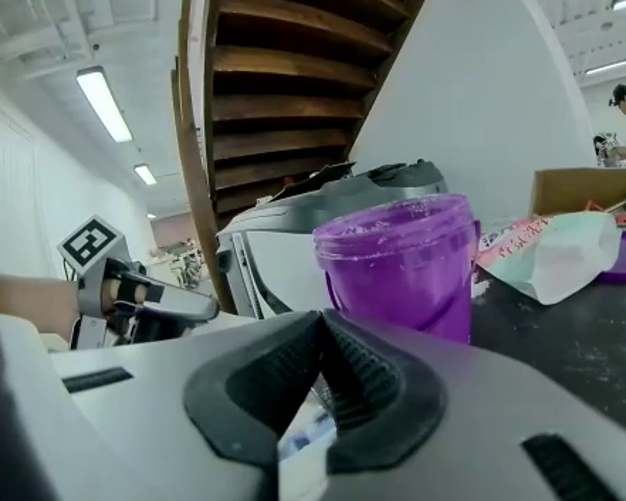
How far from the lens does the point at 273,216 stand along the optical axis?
1.920 ft

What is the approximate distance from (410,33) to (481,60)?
543 mm

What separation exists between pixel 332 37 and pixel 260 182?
118.9 centimetres

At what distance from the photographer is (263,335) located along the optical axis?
81mm

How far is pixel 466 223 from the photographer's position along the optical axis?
0.158 metres

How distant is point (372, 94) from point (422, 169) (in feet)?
2.871

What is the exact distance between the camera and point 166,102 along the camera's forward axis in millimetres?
1635

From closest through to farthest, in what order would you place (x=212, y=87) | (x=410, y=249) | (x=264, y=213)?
(x=410, y=249) < (x=264, y=213) < (x=212, y=87)

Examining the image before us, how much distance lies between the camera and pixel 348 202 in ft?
1.900

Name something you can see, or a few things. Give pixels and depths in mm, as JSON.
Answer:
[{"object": "tub", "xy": [396, 260], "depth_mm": 153}]

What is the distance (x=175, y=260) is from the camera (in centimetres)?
401.3

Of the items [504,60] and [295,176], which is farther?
[295,176]

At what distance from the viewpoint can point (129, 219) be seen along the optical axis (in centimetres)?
310.2

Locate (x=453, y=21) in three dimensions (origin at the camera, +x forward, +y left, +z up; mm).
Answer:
(666, -854, 1339)

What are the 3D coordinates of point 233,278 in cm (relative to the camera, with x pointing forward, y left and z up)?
(85.5, 31.9, -12.0)

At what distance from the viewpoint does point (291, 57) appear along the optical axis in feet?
3.007

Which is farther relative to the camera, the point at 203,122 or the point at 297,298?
the point at 203,122

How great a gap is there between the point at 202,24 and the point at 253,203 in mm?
1309
